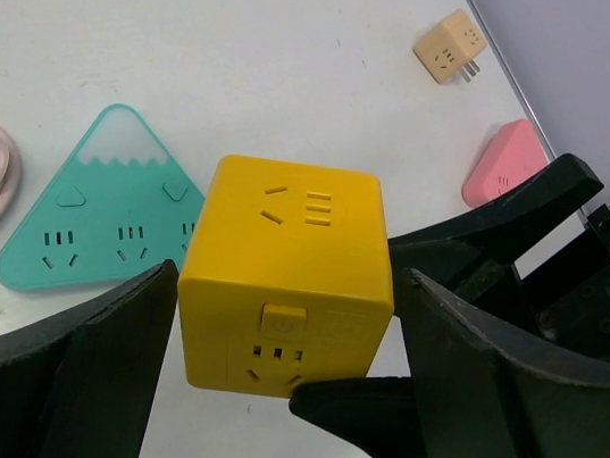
> Tell me the distance from the viewpoint to pixel [490, 158]. Measure in mm.
Roughly 521 mm from the viewpoint.
> how far apart pixel [390, 309] and pixel [222, 57]
Measure in mm.
About 355 mm, straight-line.
> Quick one: depth of pixel [222, 57] in mm?
408 mm from the camera.
> Please determine how far apart pixel [490, 158] and pixel [84, 194] are. Measure in mm.
Around 436 mm, point to point.
> From the camera's point of view, is pixel [84, 194] or pixel [411, 175] farther away?
It would be pixel [411, 175].
> Give the range difference of pixel [81, 135] relative to pixel [390, 309]. Measure in mm.
207 mm behind.
> Would you say pixel [310, 126] lies more than 200 mm from where the camera is? Write 1 for yes and 0 for no.
1
